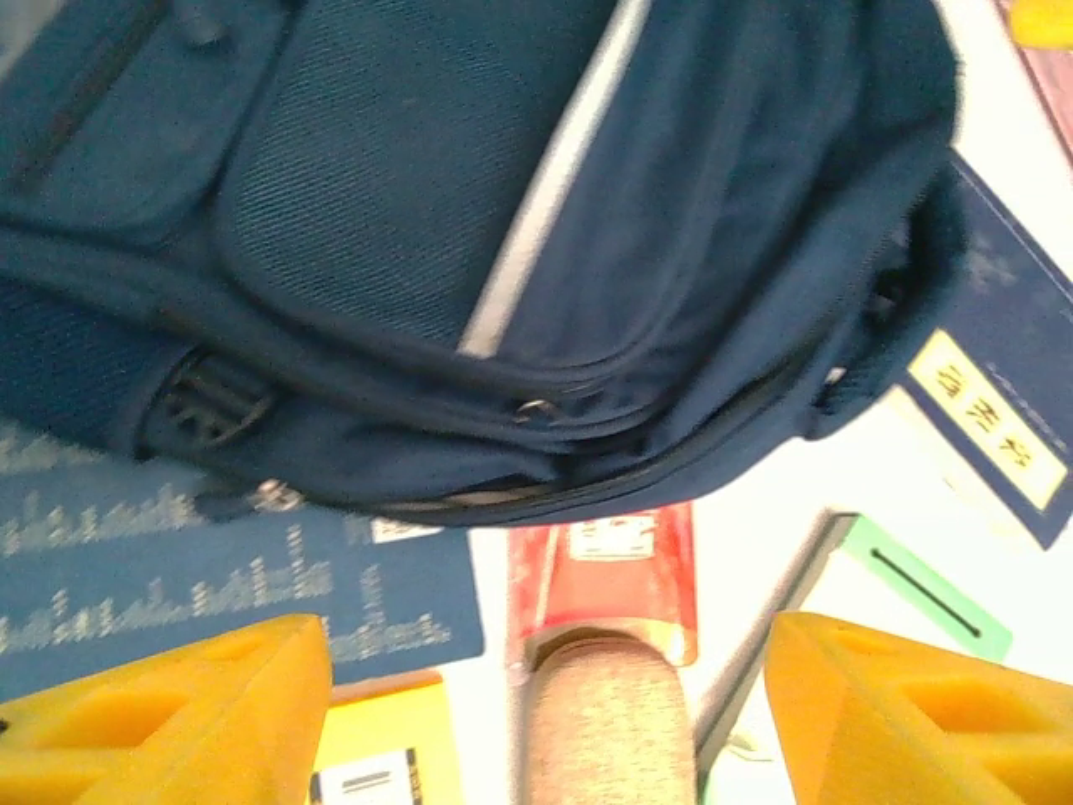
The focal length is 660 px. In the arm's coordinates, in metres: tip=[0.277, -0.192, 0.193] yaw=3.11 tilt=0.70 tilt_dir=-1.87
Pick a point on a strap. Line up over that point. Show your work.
Strap: pixel (917, 292)
Going straight down, the gripper lands at: (458, 586)
Offset right in the picture ≈ 0.160 m
Offset up in the picture ≈ 0.102 m
Picture right, in the arm's axes = (cos(yaw), sin(yaw)) = (cos(3.11), sin(3.11)) = (-1.000, 0.032)
Picture up, in the arm's axes = (-sin(yaw), cos(yaw)) = (-0.032, -1.000)
Move = offset right × picture right + offset up × picture up = 0.160 × (-1.000, 0.032) + 0.102 × (-0.032, -1.000) = (-0.163, -0.097) m
Target = tip + move = (0.277, -0.192) + (-0.163, -0.097) = (0.114, -0.289) m
Distance to move = √((-0.163)² + (-0.097)²) = 0.190 m
Lined up before moving (within 0.02 m)? 0.190 ≥ 0.02, so no
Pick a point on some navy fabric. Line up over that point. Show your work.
Navy fabric: pixel (262, 197)
Going straight down, the gripper lands at: (458, 586)
Offset right in the picture ≈ -0.068 m
Offset up in the picture ≈ 0.123 m
Picture right, in the arm's axes = (cos(yaw), sin(yaw)) = (cos(3.11), sin(3.11)) = (-1.000, 0.032)
Picture up, in the arm's axes = (-sin(yaw), cos(yaw)) = (-0.032, -1.000)
Move = offset right × picture right + offset up × picture up = -0.068 × (-1.000, 0.032) + 0.123 × (-0.032, -1.000) = (0.064, -0.125) m
Target = tip + move = (0.277, -0.192) + (0.064, -0.125) = (0.341, -0.317) m
Distance to move = √(0.064² + (-0.125)²) = 0.140 m
Lined up before moving (within 0.02 m)? 0.140 ≥ 0.02, so no
